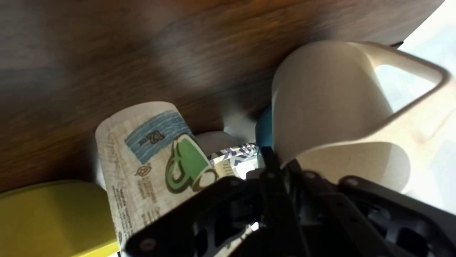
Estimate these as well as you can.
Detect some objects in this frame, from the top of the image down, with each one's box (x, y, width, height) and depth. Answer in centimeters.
paper cup: [95, 102, 130, 148], 15.0 cm
yellow container: [0, 180, 118, 77], 18.7 cm

